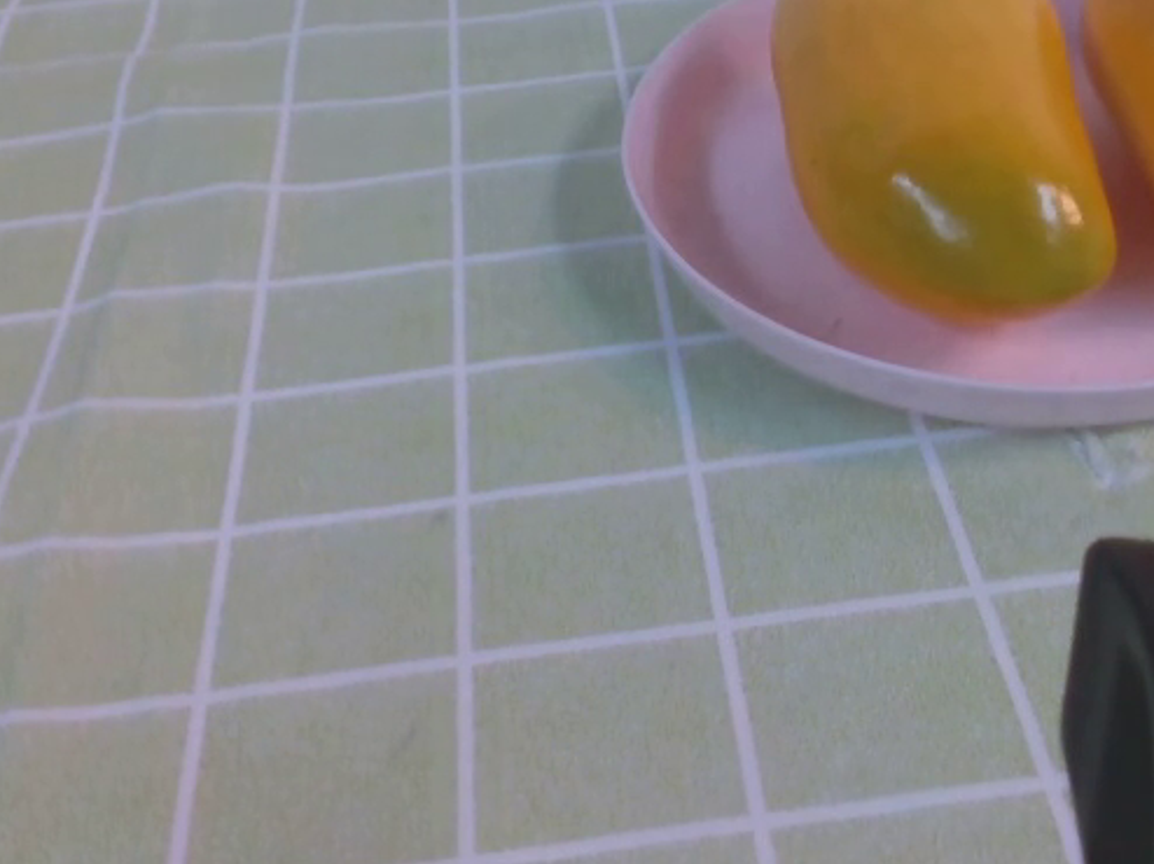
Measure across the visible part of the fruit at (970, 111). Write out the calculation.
Physical size ≈ 6.0 cm
Edge pixels: (791, 158), (1071, 85)
Size in pixels = sqrt((1071 - 791)^2 + (158 - 85)^2) = 289 px
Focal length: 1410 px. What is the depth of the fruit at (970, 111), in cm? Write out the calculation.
Depth = focal length * physical size / size in pixels = 1410 * 6.0 / 289 = 29.3 cm
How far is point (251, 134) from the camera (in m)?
0.406
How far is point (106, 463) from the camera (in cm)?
31.1
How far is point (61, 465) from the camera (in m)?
0.312
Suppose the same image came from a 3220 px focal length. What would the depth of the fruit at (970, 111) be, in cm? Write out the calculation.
Depth = focal length * physical size / size in pixels = 3220 * 6.0 / 289 = 66.9 cm
